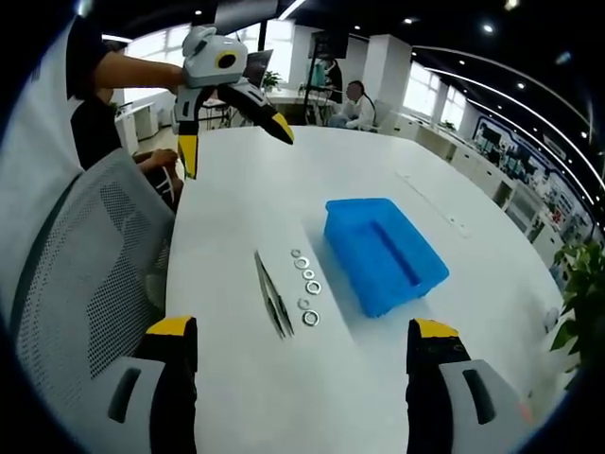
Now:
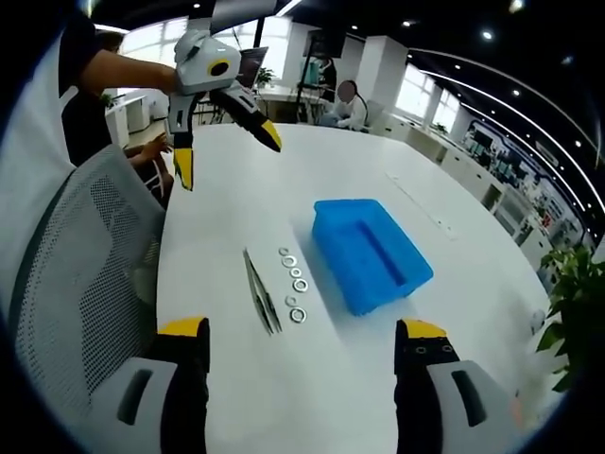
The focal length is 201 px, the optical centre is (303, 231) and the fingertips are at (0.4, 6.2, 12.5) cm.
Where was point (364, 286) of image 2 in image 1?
[378, 286]
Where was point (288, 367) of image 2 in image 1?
[301, 371]
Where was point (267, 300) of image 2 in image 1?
[279, 303]
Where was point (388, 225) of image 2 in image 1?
[401, 224]
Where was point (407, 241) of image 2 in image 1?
[422, 240]
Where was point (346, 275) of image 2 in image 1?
[360, 276]
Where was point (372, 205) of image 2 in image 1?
[385, 204]
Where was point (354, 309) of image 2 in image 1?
[368, 311]
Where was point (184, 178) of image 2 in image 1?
[188, 165]
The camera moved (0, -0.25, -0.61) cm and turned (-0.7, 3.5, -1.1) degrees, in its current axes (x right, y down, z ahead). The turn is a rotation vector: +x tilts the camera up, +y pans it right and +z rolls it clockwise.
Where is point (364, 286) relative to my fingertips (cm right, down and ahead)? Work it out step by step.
Same point in image 1: (378, 286)
Lens distortion: small
Without the rotation = (378, 286) rotated by (0.7, -3.5, 1.1) degrees = (363, 284)
Disparity in y = 284 − 286 = -2 px, too small to triangulate
Estimated depth ≈ 20.3 cm
Right of the camera ≈ 6.5 cm
Down from the camera ≈ 5.8 cm
Offset = (right, down, depth) − fingertips = (6.5, 5.8, 20.3) − (0.4, 6.2, 12.5) = (6.1, -0.4, 7.8) cm
Would the fingertips close on that exact spot? no
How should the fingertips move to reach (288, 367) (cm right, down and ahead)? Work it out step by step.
Same point in image 1: (301, 371)
Lens distortion: too large to triangulate
Estimated depth ≈ 17.1 cm
Right of the camera ≈ -1.6 cm
Down from the camera ≈ 13.9 cm
Offset = (right, down, depth) − fingertips = (-1.6, 13.9, 17.1) − (0.4, 6.2, 12.5) = (-2.0, 7.7, 4.6) cm
Would the fingertips close on that exact spot? no
